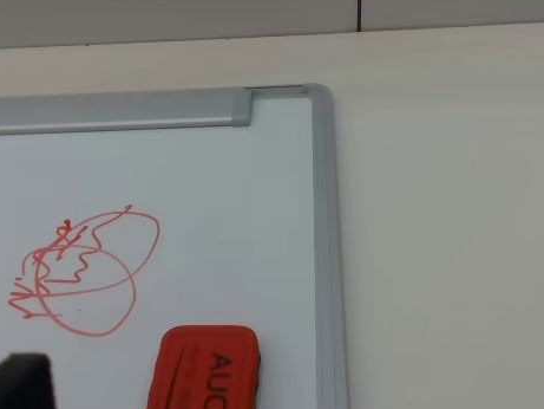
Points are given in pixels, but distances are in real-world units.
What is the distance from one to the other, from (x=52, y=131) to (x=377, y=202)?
274 millimetres

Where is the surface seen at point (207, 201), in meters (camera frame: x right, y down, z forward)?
(-0.047, -0.002, 0.524)

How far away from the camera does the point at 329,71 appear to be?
0.632 meters

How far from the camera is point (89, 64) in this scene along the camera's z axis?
0.671m

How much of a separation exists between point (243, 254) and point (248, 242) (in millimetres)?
11

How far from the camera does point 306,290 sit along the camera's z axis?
1.512ft

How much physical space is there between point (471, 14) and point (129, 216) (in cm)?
36.7

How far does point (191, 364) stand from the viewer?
407 mm

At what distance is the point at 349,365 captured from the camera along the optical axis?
1.392ft

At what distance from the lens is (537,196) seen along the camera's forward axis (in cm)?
50.4

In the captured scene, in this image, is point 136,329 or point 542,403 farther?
point 136,329

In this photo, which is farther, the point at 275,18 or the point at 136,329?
the point at 275,18

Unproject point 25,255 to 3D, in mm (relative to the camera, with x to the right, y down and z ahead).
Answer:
(-170, 35, 501)

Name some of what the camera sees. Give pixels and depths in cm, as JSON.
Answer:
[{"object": "eraser", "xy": [196, 403], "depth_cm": 38.9}]

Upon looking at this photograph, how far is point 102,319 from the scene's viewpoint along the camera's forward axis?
0.458 meters

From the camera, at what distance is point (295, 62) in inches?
25.47

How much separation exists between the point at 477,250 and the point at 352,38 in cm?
27.2

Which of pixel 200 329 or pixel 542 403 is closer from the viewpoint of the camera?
pixel 542 403
